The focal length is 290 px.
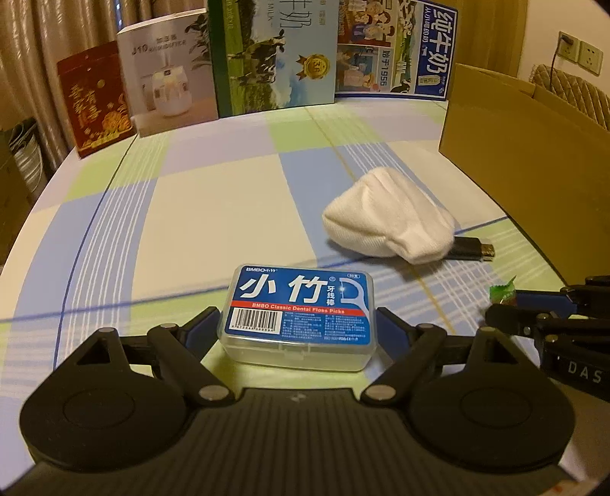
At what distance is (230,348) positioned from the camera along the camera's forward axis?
140 millimetres

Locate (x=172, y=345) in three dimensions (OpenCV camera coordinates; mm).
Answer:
(-41, 34, 82)

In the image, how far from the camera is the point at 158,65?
0.32m

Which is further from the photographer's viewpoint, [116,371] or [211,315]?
[211,315]

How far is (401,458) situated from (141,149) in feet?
1.45

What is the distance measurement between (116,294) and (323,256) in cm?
16.7

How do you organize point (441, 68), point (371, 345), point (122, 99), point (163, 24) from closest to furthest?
1. point (371, 345)
2. point (163, 24)
3. point (122, 99)
4. point (441, 68)

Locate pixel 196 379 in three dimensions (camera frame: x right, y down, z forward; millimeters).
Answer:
(-27, 36, 65)

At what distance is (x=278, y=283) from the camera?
0.511ft

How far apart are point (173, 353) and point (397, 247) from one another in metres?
0.16

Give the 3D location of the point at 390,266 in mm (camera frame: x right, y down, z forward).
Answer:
(71, 19, 211)

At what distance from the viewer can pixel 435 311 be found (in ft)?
0.59

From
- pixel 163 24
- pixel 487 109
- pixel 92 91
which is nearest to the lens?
pixel 487 109

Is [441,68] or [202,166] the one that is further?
[441,68]

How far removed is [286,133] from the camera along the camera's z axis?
0.37 m

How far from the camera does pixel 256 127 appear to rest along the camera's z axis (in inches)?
15.21

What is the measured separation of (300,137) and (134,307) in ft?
0.94

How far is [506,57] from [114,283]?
1.10 meters

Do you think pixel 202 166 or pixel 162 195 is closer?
pixel 162 195

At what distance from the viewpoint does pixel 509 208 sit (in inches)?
9.79

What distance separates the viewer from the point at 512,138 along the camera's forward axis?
216 millimetres

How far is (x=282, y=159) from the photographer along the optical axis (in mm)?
321

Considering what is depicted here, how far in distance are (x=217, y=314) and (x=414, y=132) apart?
0.39 metres
